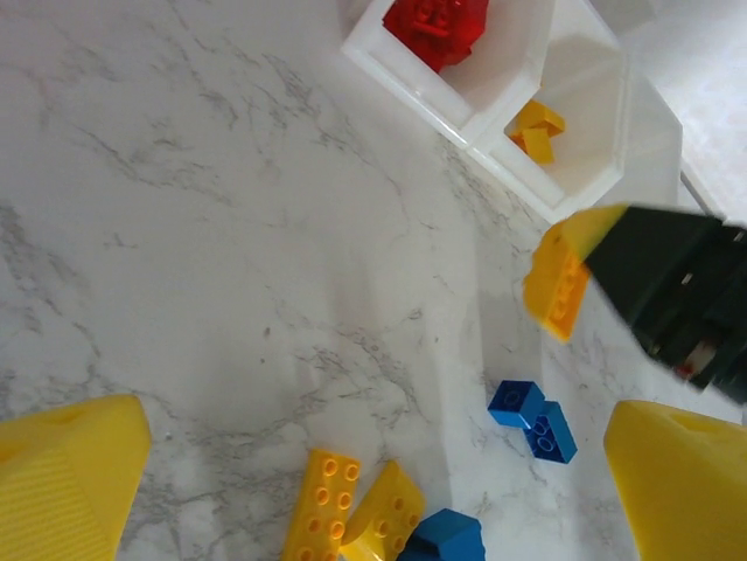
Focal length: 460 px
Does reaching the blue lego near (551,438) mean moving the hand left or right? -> right
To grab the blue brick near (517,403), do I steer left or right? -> right
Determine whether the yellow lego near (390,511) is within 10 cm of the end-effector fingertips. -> no
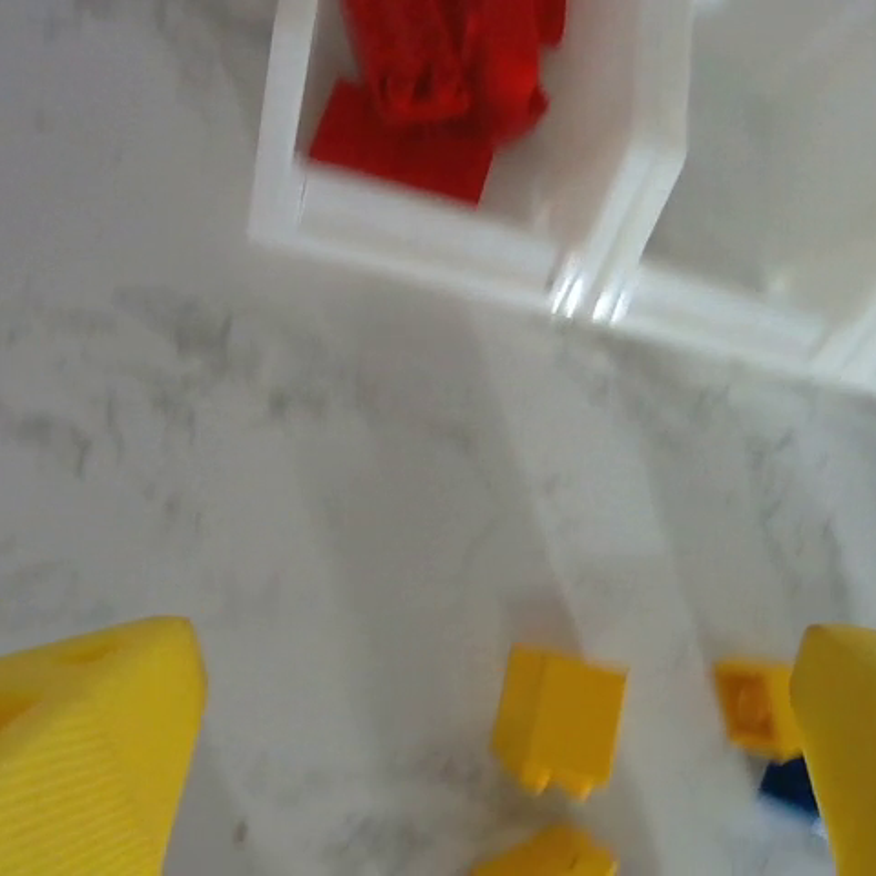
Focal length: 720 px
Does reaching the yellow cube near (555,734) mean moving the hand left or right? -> right
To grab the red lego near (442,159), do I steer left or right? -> left
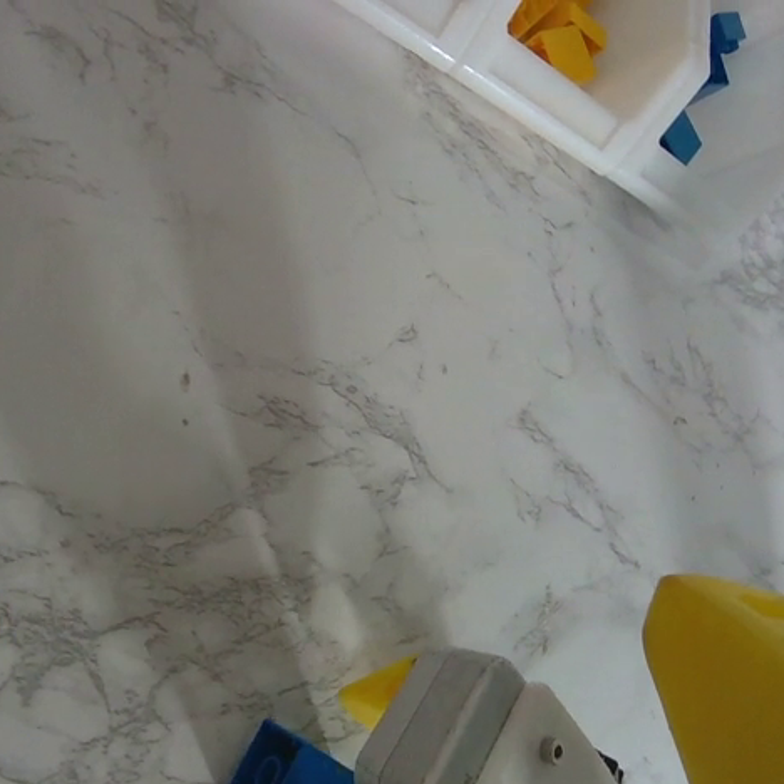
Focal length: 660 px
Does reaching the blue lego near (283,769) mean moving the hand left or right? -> left
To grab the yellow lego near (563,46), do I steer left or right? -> right
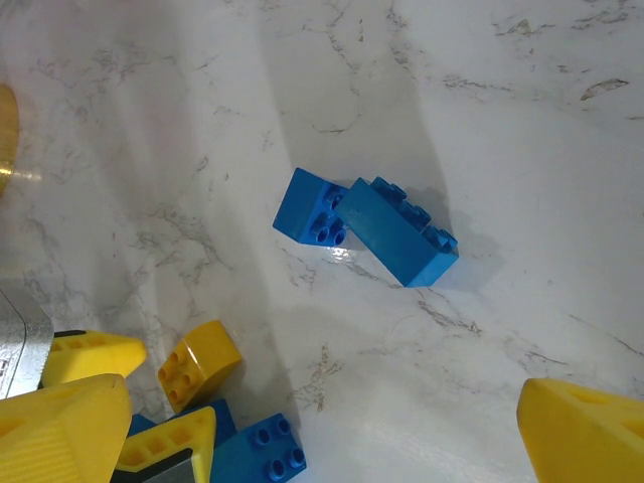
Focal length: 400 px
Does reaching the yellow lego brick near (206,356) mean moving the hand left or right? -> left
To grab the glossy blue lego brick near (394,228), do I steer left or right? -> right
